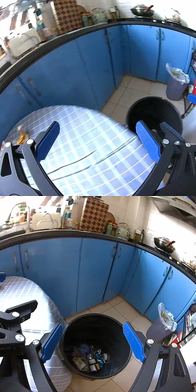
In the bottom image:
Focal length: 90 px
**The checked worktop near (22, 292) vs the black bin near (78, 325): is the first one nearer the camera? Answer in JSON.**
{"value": true}

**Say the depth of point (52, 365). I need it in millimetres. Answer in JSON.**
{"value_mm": 115}

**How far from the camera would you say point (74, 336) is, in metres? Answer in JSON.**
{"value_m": 0.348}

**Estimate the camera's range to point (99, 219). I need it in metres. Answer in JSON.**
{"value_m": 0.827}

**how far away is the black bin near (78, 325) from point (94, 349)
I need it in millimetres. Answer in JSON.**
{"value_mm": 200}

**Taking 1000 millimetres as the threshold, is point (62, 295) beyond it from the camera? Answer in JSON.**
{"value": false}

